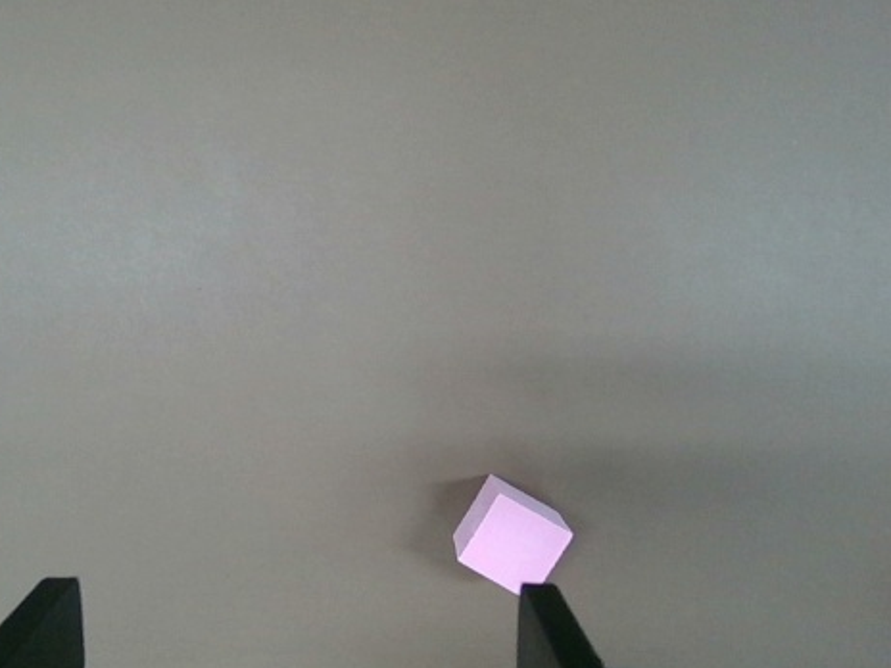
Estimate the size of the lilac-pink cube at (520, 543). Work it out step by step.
Real size: about 7.2 cm
Opposite edges: (468, 513), (554, 564)
Size in the image = sqrt((554 - 468)^2 + (564 - 513)^2) = 100 px
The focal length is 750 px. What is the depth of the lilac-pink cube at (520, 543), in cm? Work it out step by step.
Depth = focal length * real size / size in the image = 750 * 7.2 / 100 = 54.0 cm
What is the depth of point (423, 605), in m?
0.614
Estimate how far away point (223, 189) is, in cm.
59.6
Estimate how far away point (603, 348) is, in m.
0.595
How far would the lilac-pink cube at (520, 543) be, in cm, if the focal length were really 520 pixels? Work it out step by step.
Depth = focal length * real size / size in the image = 520 * 7.2 / 100 = 37.4 cm
